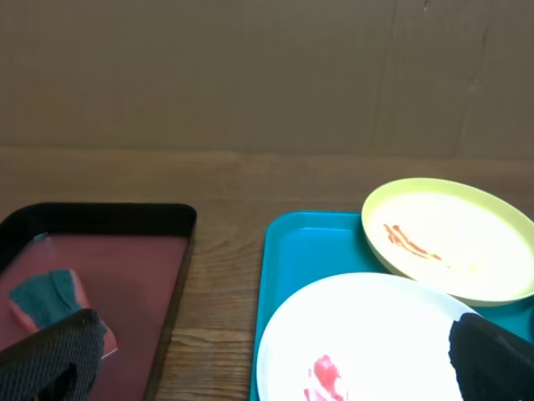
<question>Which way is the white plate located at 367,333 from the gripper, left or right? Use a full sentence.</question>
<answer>Horizontally, the white plate located at 367,333 is offset from the gripper to the right.</answer>
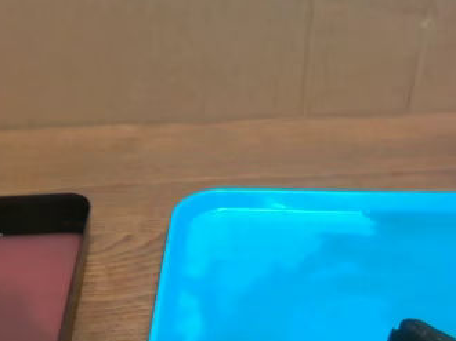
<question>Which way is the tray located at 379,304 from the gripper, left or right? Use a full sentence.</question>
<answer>Horizontally, the tray located at 379,304 is offset from the gripper to the right.</answer>
